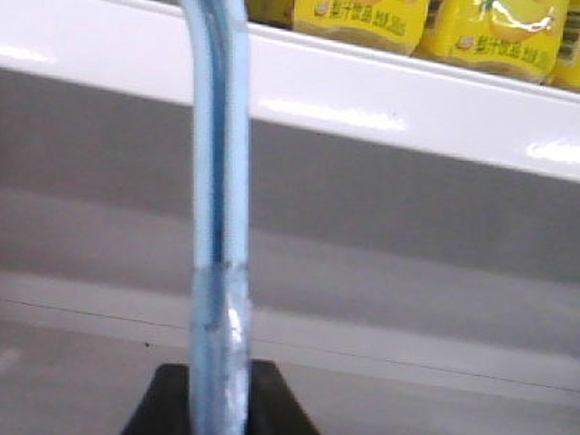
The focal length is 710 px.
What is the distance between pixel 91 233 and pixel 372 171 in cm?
22.8

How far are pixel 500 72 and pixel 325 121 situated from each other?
13.4 centimetres

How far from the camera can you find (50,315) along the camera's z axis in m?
0.597

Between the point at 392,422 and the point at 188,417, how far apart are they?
0.556 m

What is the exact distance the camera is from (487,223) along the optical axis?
603 millimetres

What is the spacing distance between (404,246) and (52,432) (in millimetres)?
323

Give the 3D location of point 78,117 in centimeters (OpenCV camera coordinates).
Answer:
(-15.4, -7.4, 50.7)

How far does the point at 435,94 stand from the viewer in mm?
265

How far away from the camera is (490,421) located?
673 mm

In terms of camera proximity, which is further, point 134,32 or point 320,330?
point 320,330

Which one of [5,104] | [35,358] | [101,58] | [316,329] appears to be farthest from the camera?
[316,329]

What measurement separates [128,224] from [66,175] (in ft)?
0.204

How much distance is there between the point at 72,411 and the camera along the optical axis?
1.656ft

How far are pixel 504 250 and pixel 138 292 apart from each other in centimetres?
31.2

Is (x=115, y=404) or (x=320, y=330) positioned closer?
(x=115, y=404)

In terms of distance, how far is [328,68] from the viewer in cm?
25.6

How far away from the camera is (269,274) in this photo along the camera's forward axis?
59.5cm

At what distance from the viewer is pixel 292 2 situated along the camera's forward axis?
0.359 m

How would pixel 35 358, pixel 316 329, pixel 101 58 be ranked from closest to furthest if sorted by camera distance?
pixel 101 58 → pixel 35 358 → pixel 316 329

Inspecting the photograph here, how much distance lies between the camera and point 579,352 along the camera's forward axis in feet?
2.238

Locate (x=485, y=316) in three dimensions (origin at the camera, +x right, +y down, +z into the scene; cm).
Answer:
(17.3, 8.8, 64.8)

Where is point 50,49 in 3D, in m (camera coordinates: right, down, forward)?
(-0.080, -0.057, 0.233)

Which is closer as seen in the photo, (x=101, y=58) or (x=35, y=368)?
(x=101, y=58)
